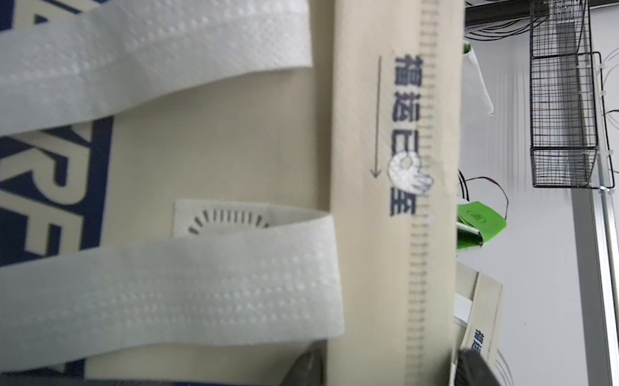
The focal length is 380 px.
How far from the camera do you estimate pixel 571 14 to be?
0.632 meters

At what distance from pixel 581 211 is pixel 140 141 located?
70.0cm

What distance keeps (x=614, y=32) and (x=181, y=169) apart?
2.921 ft

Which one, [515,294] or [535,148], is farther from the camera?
[515,294]

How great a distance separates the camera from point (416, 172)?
0.265 ft

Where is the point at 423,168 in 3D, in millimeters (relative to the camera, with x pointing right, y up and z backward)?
(25, 5, -80)

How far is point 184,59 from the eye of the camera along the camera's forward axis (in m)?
0.089

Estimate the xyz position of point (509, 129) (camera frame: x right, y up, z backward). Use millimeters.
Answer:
(406, 119, -703)

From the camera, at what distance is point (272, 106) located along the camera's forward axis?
0.309 ft

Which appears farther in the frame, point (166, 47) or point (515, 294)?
point (515, 294)

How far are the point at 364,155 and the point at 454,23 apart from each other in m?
0.034

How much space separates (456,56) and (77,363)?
0.115 metres

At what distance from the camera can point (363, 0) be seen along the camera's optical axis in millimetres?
77

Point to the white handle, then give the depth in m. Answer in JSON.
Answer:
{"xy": [121, 61], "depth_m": 0.097}

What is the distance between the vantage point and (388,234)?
85mm

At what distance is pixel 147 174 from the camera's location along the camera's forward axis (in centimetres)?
10.8

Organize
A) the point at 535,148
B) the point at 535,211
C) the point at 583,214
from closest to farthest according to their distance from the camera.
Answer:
the point at 535,148
the point at 583,214
the point at 535,211

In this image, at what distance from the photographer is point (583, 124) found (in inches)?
23.09
